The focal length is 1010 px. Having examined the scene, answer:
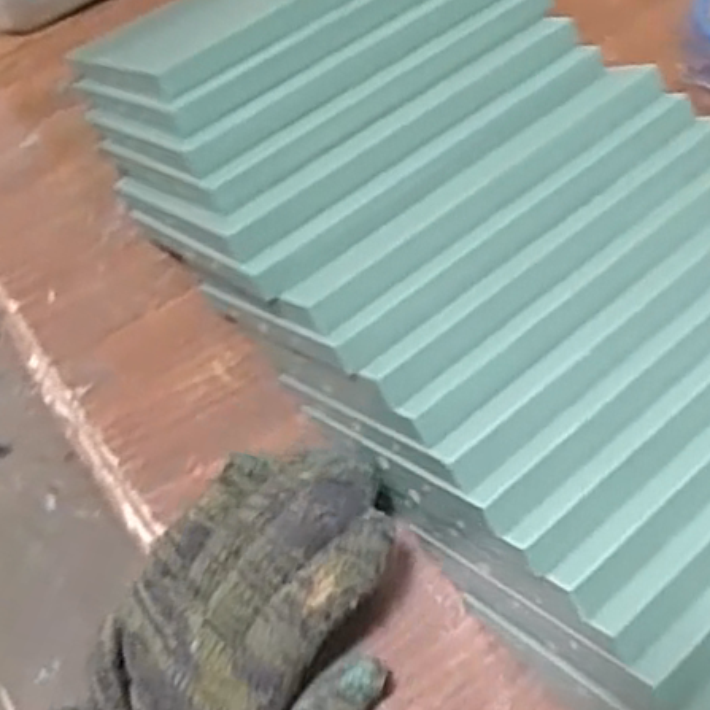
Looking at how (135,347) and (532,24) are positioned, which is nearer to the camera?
(532,24)

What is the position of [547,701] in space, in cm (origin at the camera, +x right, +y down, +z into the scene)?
(7.2, 12.8, 38.7)

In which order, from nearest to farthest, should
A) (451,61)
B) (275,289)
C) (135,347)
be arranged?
(275,289), (451,61), (135,347)

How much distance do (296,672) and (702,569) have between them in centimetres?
13.8

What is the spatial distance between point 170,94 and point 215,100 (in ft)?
0.056

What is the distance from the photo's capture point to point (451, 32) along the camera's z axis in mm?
406

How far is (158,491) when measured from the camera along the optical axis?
42.1 centimetres

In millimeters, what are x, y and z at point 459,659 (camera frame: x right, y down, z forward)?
(40, 114, 394)

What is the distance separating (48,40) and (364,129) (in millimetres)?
215

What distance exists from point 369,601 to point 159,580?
0.078 metres

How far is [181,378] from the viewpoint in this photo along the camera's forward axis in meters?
0.438

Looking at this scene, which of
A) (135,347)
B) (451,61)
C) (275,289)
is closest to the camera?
(275,289)

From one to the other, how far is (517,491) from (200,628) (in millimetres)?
125

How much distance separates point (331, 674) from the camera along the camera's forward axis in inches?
14.58

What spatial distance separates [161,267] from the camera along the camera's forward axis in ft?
1.519

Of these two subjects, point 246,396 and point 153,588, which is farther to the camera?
point 246,396

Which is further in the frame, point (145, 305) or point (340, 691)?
point (145, 305)

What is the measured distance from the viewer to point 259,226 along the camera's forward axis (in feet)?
1.175

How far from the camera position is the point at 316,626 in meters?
0.349

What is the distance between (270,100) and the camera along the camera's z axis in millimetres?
389

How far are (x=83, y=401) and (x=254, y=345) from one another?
73 millimetres

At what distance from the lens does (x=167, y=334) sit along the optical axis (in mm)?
446

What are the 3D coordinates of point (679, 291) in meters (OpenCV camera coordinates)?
(0.113, -0.022, 0.342)
